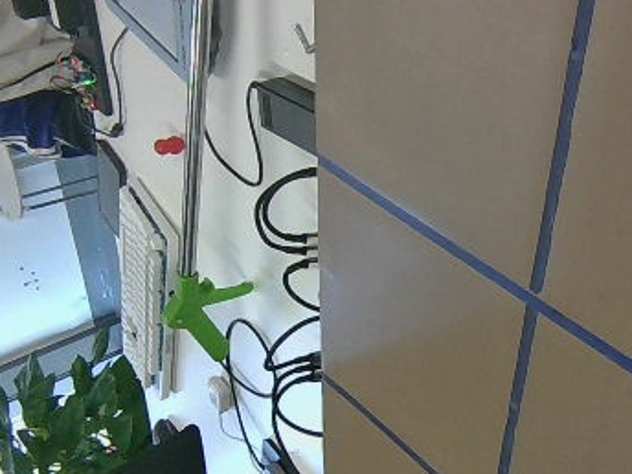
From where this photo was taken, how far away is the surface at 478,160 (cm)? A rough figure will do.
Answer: Approx. 55 centimetres
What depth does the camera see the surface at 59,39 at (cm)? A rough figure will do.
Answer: Approx. 152 centimetres
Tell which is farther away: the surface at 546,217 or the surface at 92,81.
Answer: The surface at 92,81
